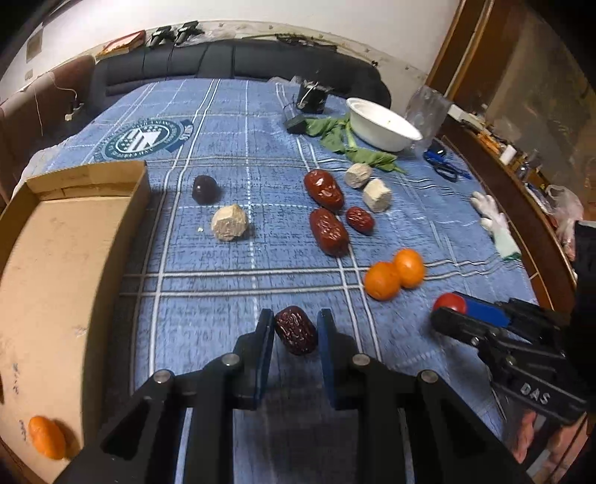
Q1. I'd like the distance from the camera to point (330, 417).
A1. 11.6 centimetres.

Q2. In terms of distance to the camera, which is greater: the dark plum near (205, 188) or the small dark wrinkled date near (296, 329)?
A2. The dark plum.

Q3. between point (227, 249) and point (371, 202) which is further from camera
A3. Point (371, 202).

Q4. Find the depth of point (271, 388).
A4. 12.1 centimetres.

